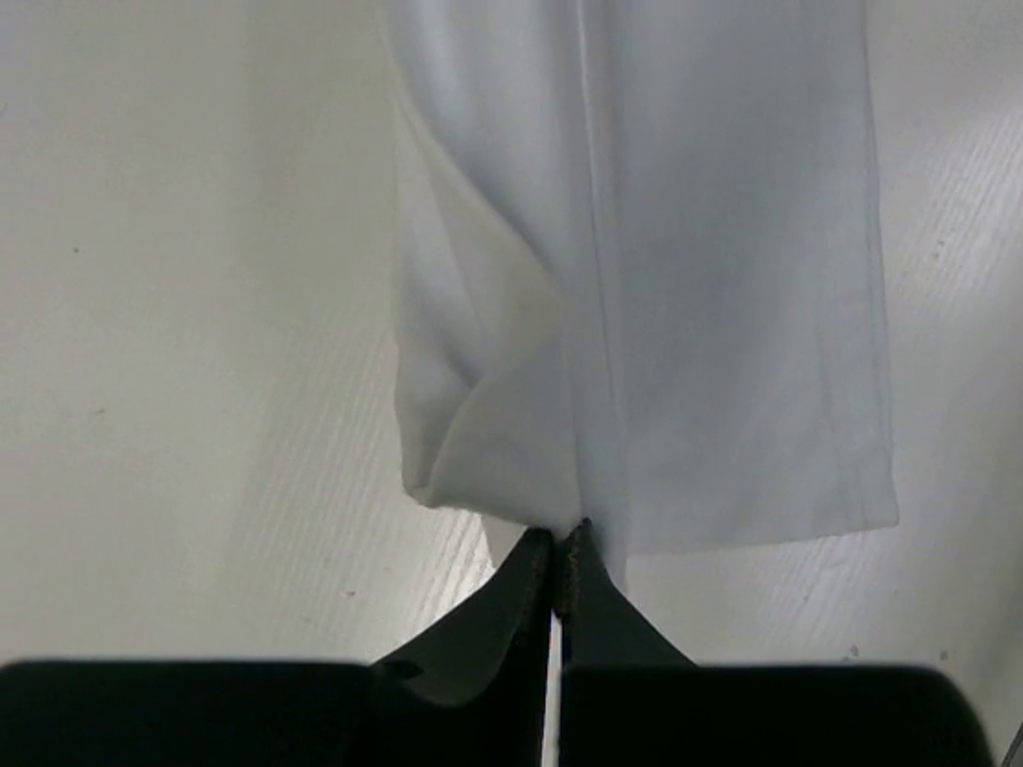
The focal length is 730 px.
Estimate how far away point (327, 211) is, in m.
0.284
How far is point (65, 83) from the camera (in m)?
0.278
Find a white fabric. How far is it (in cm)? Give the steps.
Pixel: (640, 303)
Edges: (396, 289), (879, 273)
Size in the image = √((879 - 396)² + (289 - 273)²) = 483 px
True size ≈ 19.0 cm
Depth = focal length × true size / size in the image = 730 × 19.0 / 483 = 28.7 cm
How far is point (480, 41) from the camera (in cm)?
25.9
